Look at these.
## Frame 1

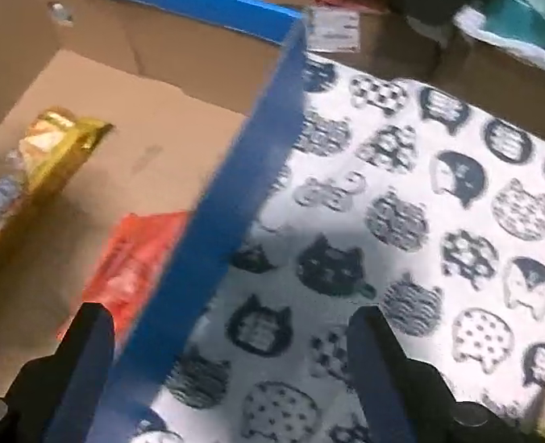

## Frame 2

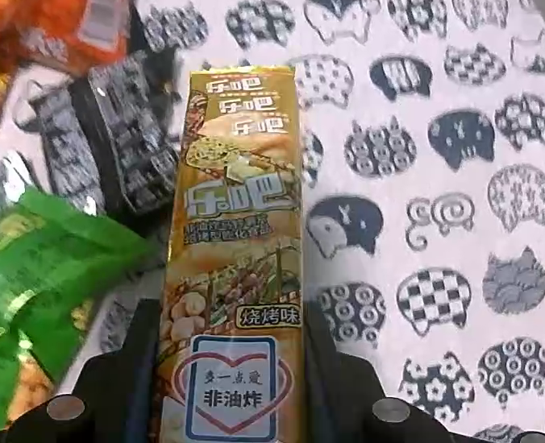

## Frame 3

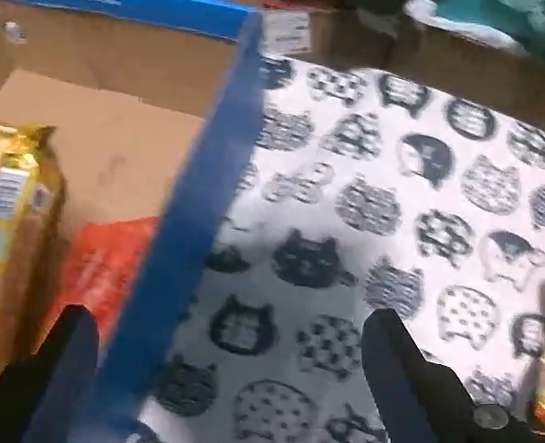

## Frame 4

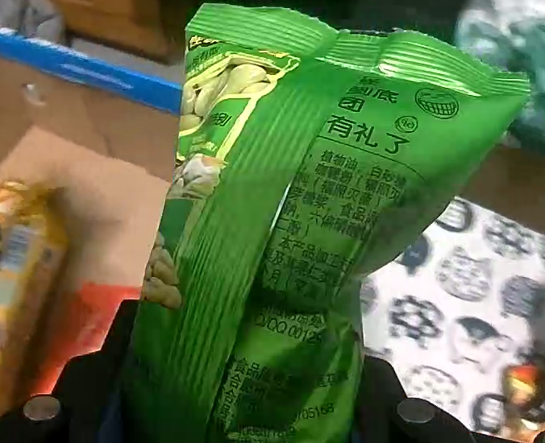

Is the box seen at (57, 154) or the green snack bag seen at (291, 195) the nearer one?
The green snack bag.
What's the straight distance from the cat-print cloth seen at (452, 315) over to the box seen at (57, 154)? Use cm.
33.0 centimeters.
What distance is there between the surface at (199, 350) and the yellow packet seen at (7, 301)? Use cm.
25.0 centimeters.
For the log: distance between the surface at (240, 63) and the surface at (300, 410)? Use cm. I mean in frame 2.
22.6 centimeters.
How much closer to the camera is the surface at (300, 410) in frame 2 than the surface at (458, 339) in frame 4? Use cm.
22.7 centimeters.
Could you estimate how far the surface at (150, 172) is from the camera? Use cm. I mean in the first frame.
32.2 centimeters.
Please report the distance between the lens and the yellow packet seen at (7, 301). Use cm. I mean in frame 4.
27.7 centimeters.
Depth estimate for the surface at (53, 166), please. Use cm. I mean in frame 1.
29.7 centimeters.
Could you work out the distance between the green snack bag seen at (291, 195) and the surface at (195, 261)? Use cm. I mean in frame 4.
2.0 centimeters.
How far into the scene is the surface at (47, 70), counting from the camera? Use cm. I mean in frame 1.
36.1 centimeters.
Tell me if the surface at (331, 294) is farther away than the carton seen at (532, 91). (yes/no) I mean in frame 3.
No.
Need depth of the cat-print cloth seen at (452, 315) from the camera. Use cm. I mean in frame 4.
32.6 centimeters.
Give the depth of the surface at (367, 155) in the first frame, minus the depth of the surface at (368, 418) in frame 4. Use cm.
21.5 centimeters.
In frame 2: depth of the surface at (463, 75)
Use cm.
28.0 centimeters.
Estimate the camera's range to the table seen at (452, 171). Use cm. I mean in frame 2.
26.6 centimeters.
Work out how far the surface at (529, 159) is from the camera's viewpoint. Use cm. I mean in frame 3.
30.6 centimeters.
